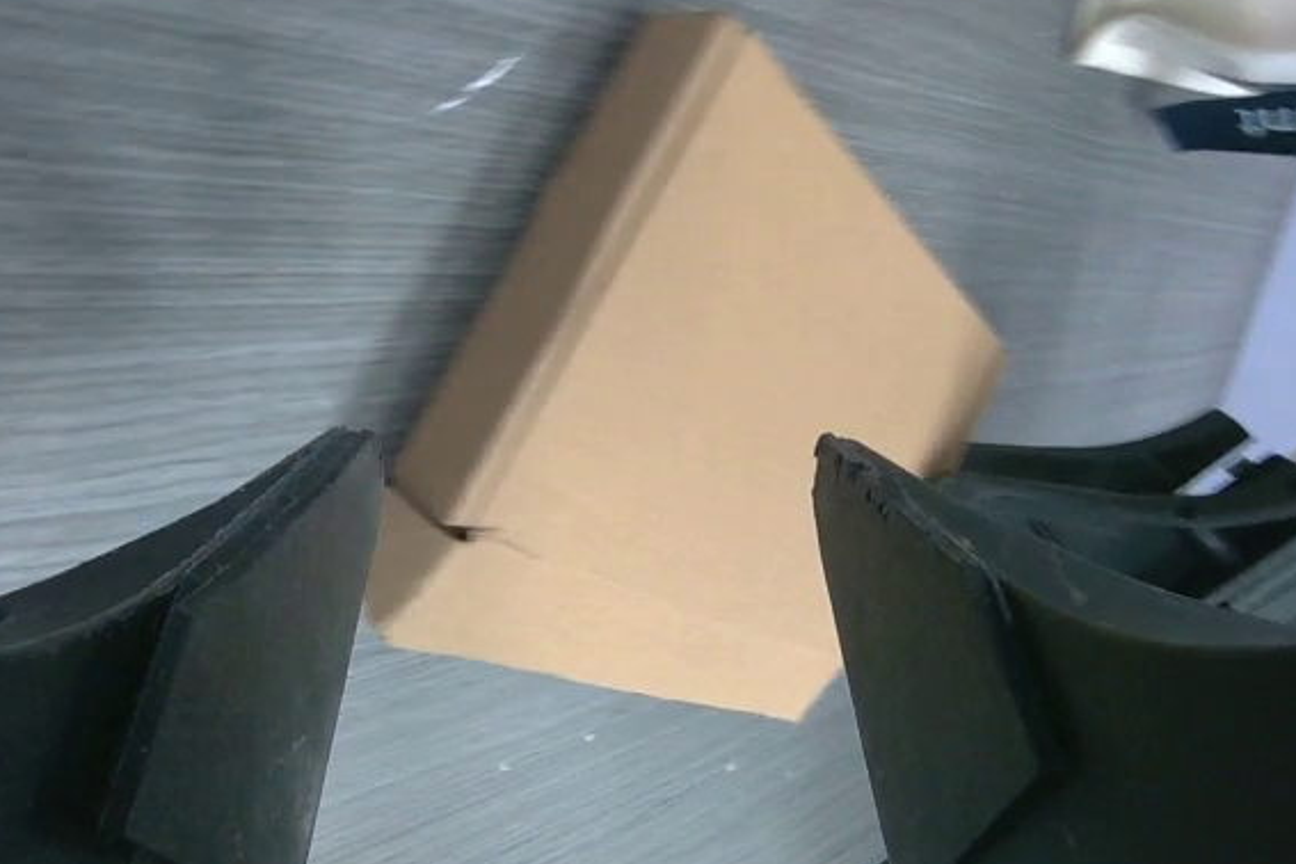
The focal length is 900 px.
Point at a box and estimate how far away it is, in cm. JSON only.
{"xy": [716, 298], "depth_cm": 22.4}
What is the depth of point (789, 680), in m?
0.312
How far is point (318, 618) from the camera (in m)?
0.115
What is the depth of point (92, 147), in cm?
15.7
